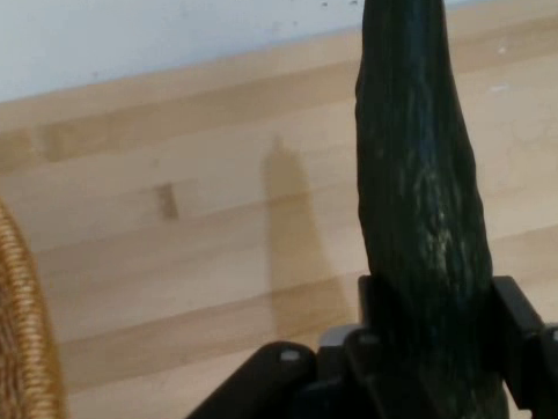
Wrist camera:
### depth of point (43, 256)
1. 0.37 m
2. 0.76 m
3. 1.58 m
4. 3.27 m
1.

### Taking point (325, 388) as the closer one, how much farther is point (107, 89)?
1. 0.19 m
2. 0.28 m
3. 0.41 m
2.

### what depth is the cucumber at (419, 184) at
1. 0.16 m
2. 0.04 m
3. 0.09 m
1.

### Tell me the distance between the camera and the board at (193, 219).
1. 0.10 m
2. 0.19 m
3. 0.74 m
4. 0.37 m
4.

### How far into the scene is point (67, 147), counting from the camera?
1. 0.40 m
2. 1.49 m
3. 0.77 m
1.

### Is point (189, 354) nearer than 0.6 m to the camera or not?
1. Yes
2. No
1.

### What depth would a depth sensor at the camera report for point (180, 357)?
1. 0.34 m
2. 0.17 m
1.

